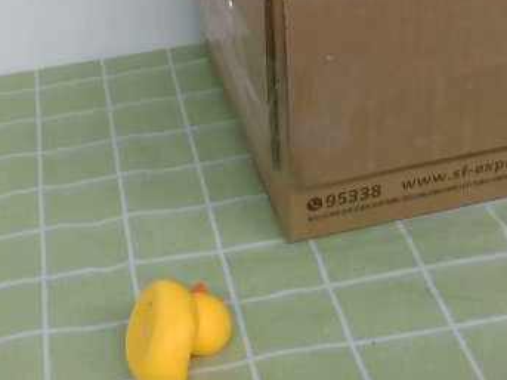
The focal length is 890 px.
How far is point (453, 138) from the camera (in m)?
0.442
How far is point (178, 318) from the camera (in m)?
0.400
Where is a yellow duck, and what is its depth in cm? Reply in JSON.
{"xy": [178, 323], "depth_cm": 40.0}
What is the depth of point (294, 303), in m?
0.436
